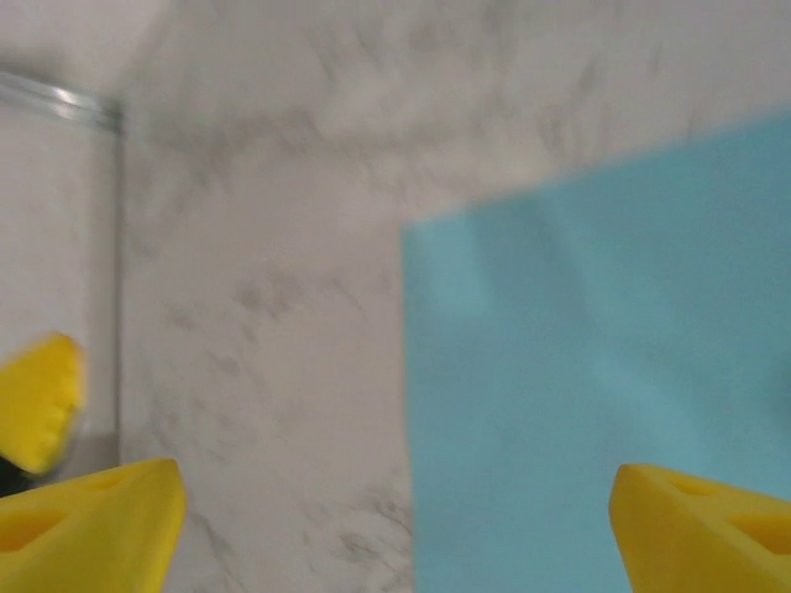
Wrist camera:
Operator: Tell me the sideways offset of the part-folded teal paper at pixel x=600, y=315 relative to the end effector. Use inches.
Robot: Probably 3 in to the right.
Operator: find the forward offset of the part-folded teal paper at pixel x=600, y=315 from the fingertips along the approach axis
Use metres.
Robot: Around 0.08 m forward.
